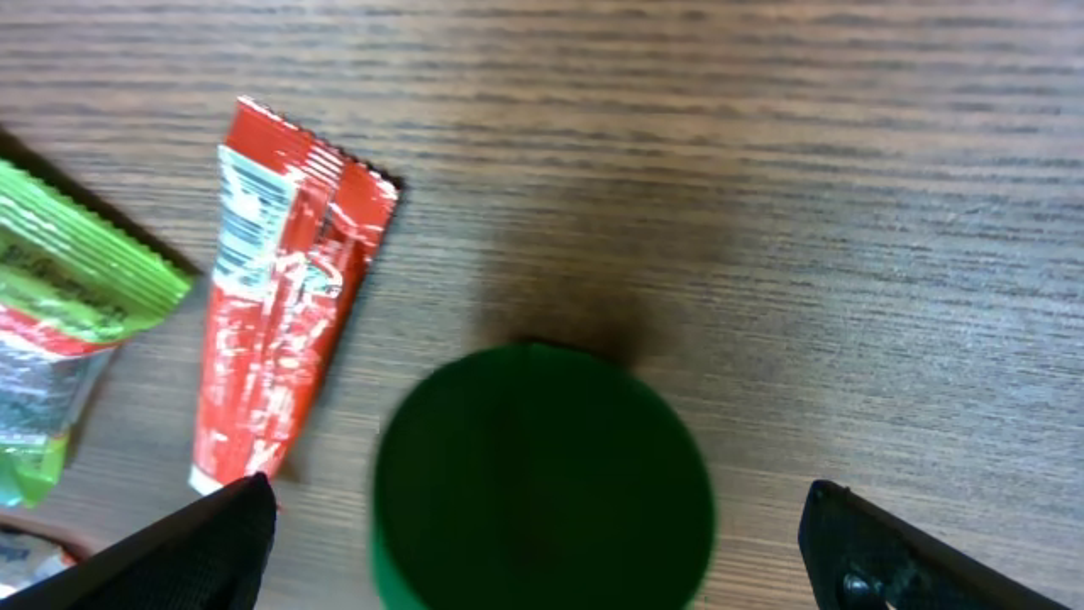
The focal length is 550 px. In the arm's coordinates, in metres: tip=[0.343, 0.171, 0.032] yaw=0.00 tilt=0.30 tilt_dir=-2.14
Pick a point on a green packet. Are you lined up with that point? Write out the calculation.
Green packet: pixel (92, 287)
Spot straight below the gripper: (535, 505)
Error right in the picture ~ -0.112 m
Error up in the picture ~ 0.008 m
Picture right, in the arm's axes = (cos(yaw), sin(yaw)) = (cos(0.00), sin(0.00)) = (1.000, 0.000)
Picture up, in the arm's axes = (-sin(yaw), cos(yaw)) = (0.000, 1.000)
Move = error right * picture right + error up * picture up = -0.112 * (1.000, 0.000) + 0.008 * (0.000, 1.000) = (-0.112, 0.008) m
Goal = tip + move = (0.343, 0.171) + (-0.112, 0.008) = (0.231, 0.179) m
Distance to move = sqrt((-0.112)**2 + 0.008**2) = 0.112 m
Lined up (within 0.02 m)? 0.112 >= 0.02, so no
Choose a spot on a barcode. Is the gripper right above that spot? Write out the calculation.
Barcode: pixel (258, 194)
Spot straight below the gripper: (535, 505)
Error right in the picture ~ -0.063 m
Error up in the picture ~ 0.034 m
Picture right, in the arm's axes = (cos(yaw), sin(yaw)) = (cos(0.00), sin(0.00)) = (1.000, 0.000)
Picture up, in the arm's axes = (-sin(yaw), cos(yaw)) = (0.000, 1.000)
Move = error right * picture right + error up * picture up = -0.063 * (1.000, 0.000) + 0.034 * (0.000, 1.000) = (-0.063, 0.034) m
Goal = tip + move = (0.343, 0.171) + (-0.063, 0.034) = (0.280, 0.205) m
Distance to move = sqrt((-0.063)**2 + 0.034**2) = 0.072 m
Lined up (within 0.02 m)? 0.072 >= 0.02, so no
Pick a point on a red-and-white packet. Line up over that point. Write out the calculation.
Red-and-white packet: pixel (307, 200)
Spot straight below the gripper: (535, 505)
Error right in the picture ~ -0.053 m
Error up in the picture ~ 0.033 m
Picture right, in the arm's axes = (cos(yaw), sin(yaw)) = (cos(0.00), sin(0.00)) = (1.000, 0.000)
Picture up, in the arm's axes = (-sin(yaw), cos(yaw)) = (0.000, 1.000)
Move = error right * picture right + error up * picture up = -0.053 * (1.000, 0.000) + 0.033 * (0.000, 1.000) = (-0.053, 0.033) m
Goal = tip + move = (0.343, 0.171) + (-0.053, 0.033) = (0.290, 0.204) m
Distance to move = sqrt((-0.053)**2 + 0.033**2) = 0.062 m
Already lined up (within 0.02 m)? 0.062 >= 0.02, so no
